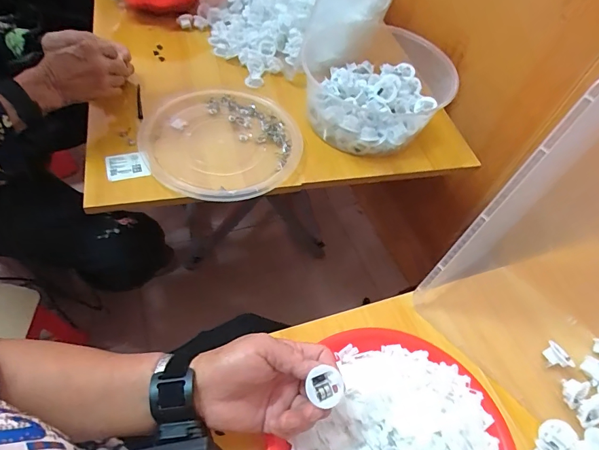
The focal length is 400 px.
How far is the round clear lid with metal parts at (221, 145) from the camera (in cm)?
60.0
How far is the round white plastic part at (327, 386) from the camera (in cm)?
33.1
